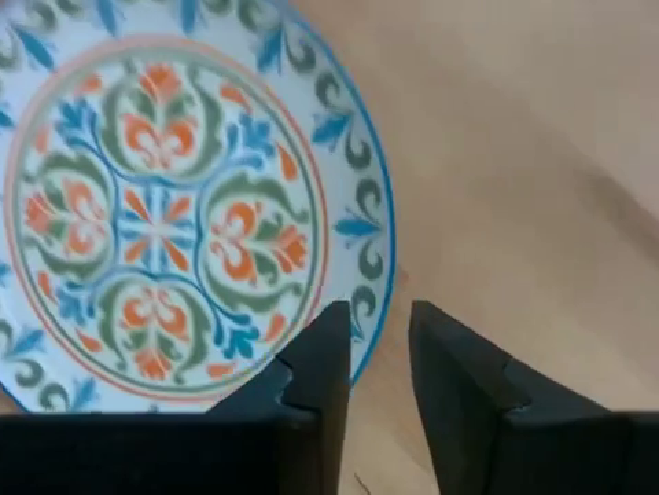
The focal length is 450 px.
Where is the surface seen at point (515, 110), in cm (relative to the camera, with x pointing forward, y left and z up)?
(15.2, -6.5, 4.8)

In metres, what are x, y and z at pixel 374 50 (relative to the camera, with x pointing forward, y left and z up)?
(0.162, -0.016, 0.072)

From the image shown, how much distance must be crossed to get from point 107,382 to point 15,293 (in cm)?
6.1

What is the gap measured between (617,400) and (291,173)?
0.483 ft

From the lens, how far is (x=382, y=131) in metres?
0.17

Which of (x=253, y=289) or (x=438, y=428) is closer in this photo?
(x=438, y=428)

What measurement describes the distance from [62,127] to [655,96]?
23.0cm

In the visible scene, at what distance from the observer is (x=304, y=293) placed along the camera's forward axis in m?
0.18

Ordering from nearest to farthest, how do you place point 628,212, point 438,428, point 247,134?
point 438,428, point 628,212, point 247,134

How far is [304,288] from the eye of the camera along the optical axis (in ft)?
0.59

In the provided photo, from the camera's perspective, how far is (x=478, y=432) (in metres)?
0.07

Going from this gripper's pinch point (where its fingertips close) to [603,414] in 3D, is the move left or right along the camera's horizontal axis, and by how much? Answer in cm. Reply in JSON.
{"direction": "right", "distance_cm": 2.0}

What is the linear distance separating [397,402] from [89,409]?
0.466ft

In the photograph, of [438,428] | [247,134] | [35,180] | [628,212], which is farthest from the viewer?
[35,180]

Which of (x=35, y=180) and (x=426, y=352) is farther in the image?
(x=35, y=180)

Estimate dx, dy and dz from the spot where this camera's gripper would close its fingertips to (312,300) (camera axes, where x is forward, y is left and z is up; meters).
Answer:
(0.070, 0.023, -0.003)

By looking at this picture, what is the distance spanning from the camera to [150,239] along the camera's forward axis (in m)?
0.20

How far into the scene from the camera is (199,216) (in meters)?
0.19

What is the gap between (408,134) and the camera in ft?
0.53

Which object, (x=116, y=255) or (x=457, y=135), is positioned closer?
(x=457, y=135)

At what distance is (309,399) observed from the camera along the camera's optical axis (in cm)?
6.2

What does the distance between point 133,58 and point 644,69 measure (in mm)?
190

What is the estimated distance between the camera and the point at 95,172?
0.20m

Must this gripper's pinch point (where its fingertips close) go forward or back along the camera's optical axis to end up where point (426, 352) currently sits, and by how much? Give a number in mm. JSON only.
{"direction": "back", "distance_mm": 20}

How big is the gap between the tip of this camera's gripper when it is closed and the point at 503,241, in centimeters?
7.2

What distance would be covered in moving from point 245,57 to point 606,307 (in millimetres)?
163

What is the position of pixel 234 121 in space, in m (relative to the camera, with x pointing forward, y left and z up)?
(0.178, 0.037, 0.050)
